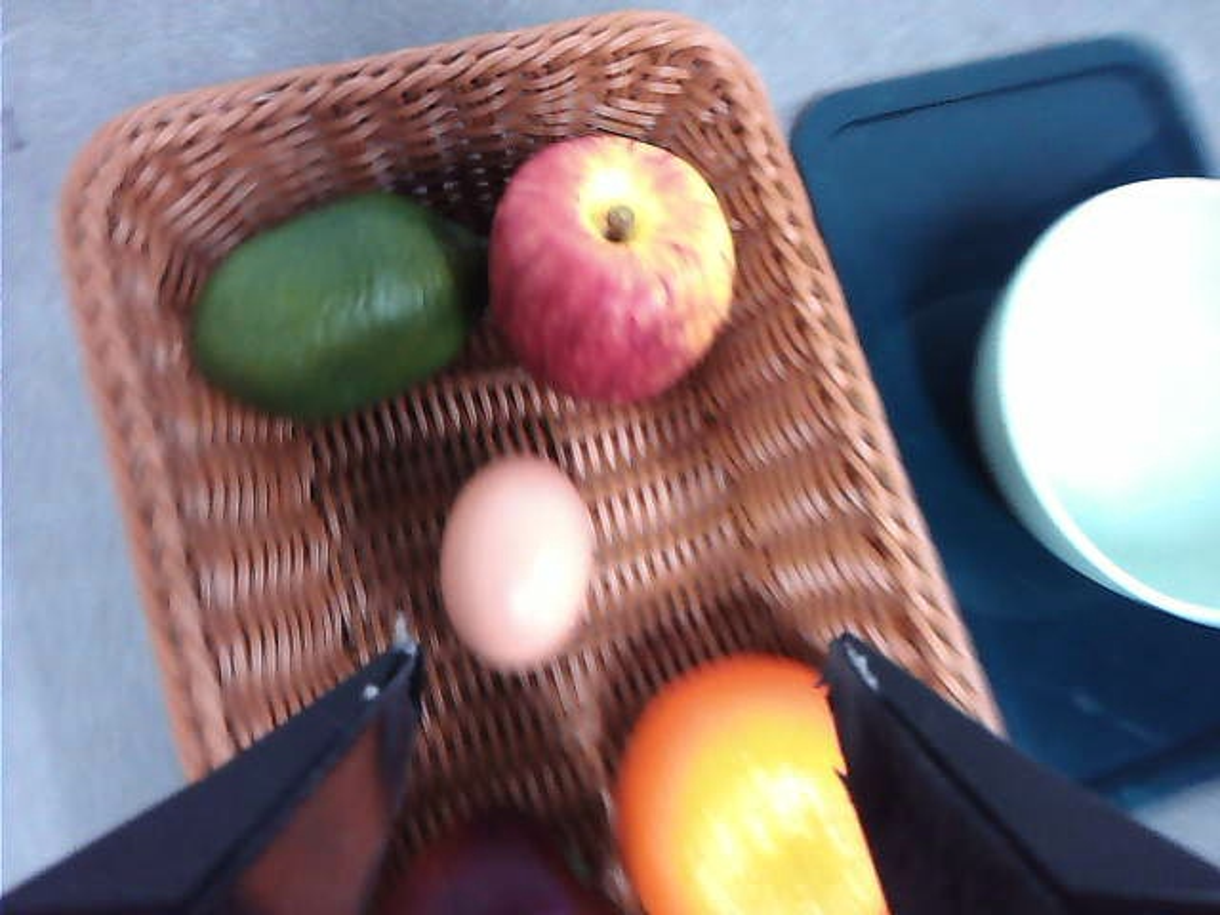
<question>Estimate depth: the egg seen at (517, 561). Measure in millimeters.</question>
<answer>240 millimeters</answer>
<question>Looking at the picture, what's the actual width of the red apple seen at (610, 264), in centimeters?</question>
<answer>6.7 centimeters</answer>
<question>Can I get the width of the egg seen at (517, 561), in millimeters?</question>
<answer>43 millimeters</answer>
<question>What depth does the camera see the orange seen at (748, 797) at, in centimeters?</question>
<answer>21.7 centimeters</answer>
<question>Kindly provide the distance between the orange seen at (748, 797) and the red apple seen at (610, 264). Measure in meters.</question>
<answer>0.139 meters</answer>
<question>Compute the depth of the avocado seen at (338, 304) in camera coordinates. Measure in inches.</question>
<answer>9.0 inches</answer>
